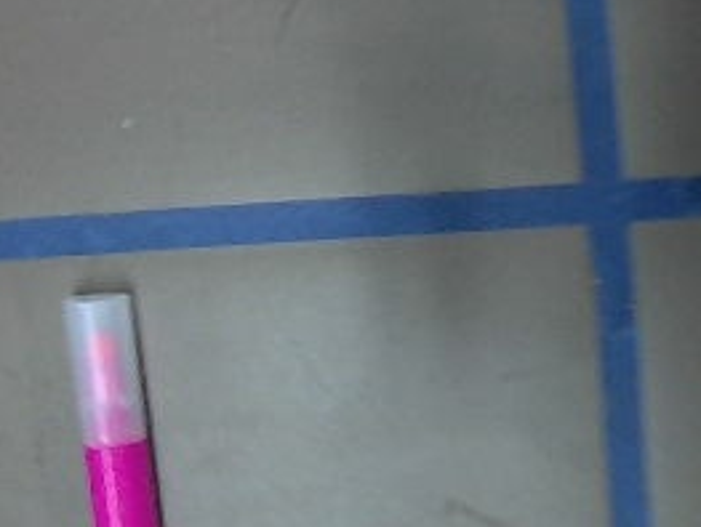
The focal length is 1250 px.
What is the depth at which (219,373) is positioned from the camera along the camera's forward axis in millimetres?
307

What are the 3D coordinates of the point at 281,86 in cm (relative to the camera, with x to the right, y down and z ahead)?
(-1.6, -4.1, 29.8)

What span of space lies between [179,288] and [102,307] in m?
0.019

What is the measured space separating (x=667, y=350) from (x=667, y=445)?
0.023m

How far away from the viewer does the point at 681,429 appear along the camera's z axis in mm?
290

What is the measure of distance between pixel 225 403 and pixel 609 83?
0.119m

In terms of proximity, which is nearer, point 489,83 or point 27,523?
point 489,83

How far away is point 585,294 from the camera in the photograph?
290mm

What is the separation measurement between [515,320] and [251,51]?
3.47 inches

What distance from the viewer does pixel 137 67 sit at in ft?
0.996

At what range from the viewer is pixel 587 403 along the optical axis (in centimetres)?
29.3

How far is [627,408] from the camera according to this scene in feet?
0.957

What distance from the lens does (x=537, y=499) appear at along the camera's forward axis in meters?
0.298

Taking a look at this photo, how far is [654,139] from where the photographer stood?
28.4 centimetres

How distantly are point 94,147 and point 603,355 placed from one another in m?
0.131

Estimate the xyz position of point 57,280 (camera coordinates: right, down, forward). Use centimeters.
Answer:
(-7.1, 0.5, 31.2)

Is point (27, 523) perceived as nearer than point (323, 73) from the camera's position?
No

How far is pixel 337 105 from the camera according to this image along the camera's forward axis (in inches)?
11.66

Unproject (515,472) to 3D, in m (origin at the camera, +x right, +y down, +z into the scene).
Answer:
(0.040, 0.051, 0.298)
